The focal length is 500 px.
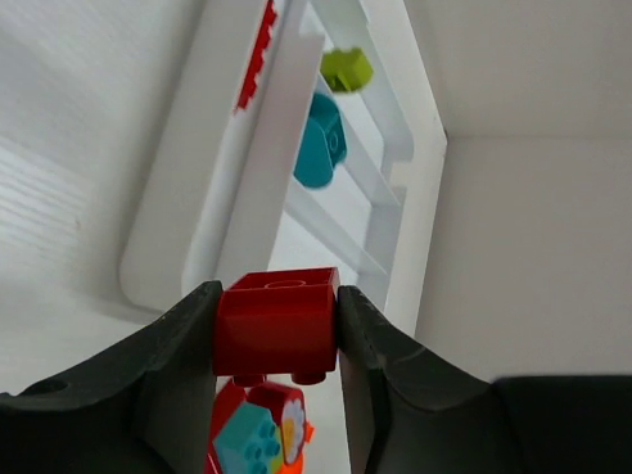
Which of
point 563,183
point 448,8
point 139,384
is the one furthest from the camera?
point 563,183

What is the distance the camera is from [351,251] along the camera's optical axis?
1.562 feet

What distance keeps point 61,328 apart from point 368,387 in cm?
18.9

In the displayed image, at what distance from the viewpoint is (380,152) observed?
0.58 m

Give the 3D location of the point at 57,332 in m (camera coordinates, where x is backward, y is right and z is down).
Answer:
(-0.221, -0.116, 0.043)

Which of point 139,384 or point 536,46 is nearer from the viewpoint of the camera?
point 139,384

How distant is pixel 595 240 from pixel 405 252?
1.075ft

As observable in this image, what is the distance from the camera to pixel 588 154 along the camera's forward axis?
0.85 metres

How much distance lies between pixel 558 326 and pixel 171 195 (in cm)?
72.0

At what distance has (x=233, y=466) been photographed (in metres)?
0.27

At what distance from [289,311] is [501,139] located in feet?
2.92

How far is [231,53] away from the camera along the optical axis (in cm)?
26.4

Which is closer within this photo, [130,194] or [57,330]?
[57,330]

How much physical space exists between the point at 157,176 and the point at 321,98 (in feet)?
0.47

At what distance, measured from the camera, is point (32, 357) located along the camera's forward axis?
0.21 m

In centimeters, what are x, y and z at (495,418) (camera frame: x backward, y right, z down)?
(-3.8, 1.4, 1.4)

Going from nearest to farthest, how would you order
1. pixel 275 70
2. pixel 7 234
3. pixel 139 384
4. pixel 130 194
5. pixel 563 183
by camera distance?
pixel 139 384, pixel 7 234, pixel 130 194, pixel 275 70, pixel 563 183

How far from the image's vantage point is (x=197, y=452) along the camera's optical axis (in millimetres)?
107

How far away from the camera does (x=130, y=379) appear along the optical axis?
0.255 feet

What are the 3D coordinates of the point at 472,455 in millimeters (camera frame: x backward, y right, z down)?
(-43, 13, 19)

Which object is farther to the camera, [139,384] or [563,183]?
[563,183]

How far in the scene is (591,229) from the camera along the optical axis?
0.81m

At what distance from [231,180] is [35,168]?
135mm
